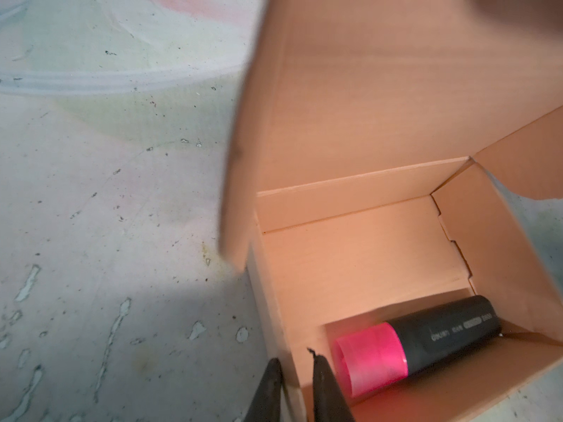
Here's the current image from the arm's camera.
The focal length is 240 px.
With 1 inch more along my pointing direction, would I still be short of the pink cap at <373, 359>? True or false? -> false
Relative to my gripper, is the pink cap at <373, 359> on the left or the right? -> right
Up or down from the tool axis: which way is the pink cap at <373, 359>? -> down
